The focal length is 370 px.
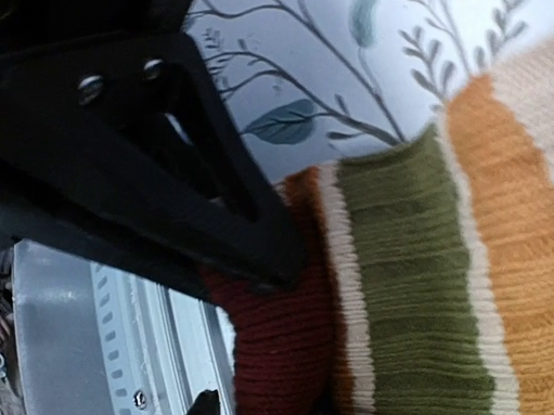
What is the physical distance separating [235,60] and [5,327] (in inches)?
32.26

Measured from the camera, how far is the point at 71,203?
0.08 m

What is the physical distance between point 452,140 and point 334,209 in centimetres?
3.4

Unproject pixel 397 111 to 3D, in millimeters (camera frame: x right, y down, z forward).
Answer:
(32, -25, 91)

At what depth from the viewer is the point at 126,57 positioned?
80 mm

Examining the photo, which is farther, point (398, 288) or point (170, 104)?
point (170, 104)

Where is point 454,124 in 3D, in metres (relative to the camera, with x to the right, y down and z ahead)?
(0.041, -0.019, 0.077)

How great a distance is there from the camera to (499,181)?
0.07 m

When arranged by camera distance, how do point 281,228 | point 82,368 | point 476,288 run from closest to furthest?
point 476,288
point 281,228
point 82,368

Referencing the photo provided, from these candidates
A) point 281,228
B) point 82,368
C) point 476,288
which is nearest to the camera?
point 476,288

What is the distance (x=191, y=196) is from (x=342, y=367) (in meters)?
0.05

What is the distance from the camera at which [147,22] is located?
88 millimetres

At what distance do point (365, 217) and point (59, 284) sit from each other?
11.11 inches

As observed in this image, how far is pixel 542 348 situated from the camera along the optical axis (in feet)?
0.18

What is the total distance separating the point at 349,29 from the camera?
104 millimetres

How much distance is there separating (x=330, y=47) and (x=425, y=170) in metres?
0.05

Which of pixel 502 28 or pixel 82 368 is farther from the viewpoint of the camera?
pixel 82 368

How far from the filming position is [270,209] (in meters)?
0.09

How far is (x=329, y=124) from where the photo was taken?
106 millimetres

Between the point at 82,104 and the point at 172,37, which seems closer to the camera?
the point at 82,104

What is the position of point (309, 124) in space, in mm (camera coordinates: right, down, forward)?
(10, -25, 110)

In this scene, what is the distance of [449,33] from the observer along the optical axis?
0.269 ft
